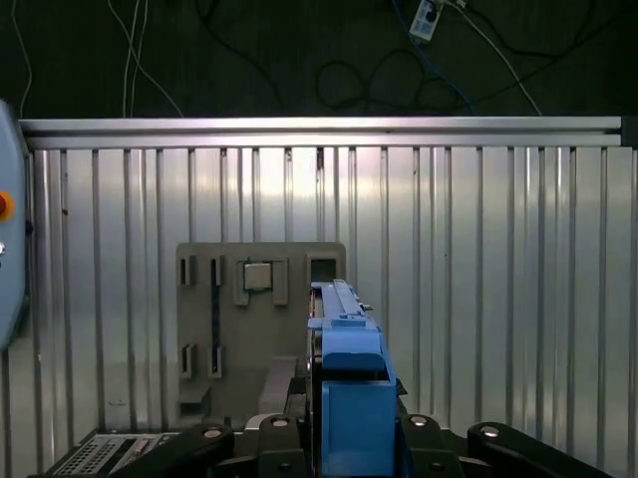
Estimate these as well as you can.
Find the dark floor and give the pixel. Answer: (224, 85)
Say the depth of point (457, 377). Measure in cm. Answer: 50.1cm
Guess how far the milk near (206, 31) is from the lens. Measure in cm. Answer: No milk in view
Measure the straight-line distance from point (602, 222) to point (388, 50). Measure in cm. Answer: 102.9cm
